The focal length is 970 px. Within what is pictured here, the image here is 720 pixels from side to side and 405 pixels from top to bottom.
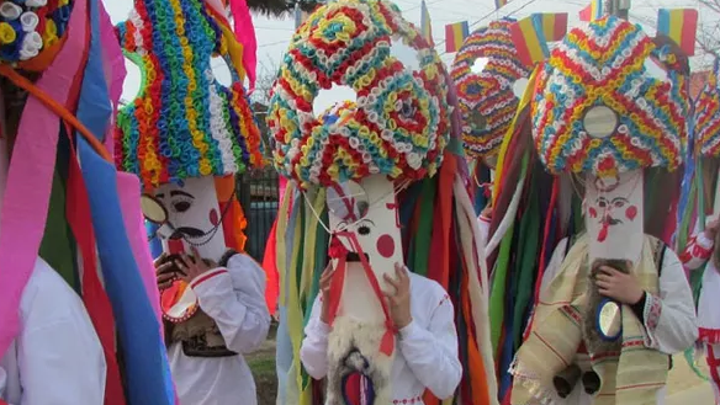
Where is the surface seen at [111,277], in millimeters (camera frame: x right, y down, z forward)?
(-555, 168, 2125)

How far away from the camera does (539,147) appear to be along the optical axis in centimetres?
427

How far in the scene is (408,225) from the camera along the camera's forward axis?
3.89 meters

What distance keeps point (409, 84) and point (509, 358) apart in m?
1.79

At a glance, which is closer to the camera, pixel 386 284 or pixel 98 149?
pixel 98 149

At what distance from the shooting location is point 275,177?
38.2 ft

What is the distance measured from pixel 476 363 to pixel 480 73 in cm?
309

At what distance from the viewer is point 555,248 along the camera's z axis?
4543 millimetres

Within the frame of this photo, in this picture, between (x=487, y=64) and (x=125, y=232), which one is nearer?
(x=125, y=232)

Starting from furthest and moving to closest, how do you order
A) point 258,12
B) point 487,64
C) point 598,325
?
point 258,12 → point 487,64 → point 598,325

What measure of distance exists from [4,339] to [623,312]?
9.10ft

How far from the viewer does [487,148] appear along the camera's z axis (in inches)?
257

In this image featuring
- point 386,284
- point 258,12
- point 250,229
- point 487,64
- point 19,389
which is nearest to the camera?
point 19,389

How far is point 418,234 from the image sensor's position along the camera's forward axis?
3.88 metres

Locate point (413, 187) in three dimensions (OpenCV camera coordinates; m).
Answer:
(0.21, -0.06, 3.85)

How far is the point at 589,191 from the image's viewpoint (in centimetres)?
417

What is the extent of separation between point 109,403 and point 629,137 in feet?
8.40

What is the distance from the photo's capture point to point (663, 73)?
4.07m

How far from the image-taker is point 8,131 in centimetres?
209

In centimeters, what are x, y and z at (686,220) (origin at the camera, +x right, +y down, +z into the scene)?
(225, 14, 694)

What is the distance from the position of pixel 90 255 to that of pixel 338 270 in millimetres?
1371

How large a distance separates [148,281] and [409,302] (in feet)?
3.92
